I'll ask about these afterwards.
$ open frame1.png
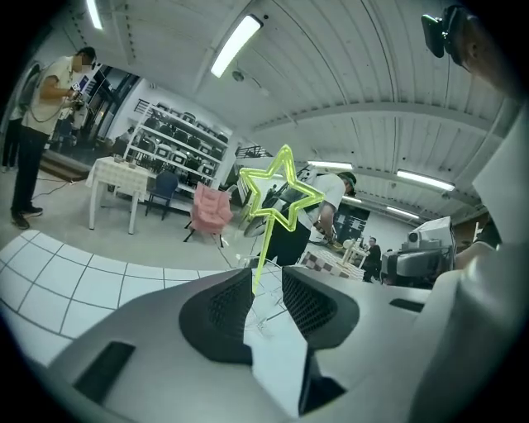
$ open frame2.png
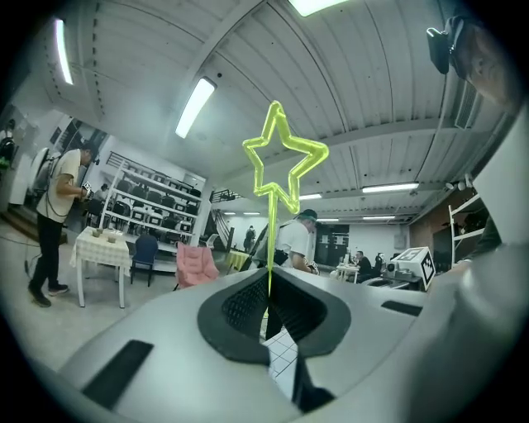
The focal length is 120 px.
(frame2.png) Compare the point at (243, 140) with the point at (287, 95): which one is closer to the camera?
The point at (287, 95)
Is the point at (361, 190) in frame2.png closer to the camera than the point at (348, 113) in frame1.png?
No
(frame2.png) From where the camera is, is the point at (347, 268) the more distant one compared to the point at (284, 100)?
Yes
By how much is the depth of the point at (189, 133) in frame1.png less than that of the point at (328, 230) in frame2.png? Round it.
8 ft
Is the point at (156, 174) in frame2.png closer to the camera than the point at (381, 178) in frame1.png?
Yes
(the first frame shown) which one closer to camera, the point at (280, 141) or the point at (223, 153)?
The point at (223, 153)
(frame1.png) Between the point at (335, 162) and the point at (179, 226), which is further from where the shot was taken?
The point at (335, 162)
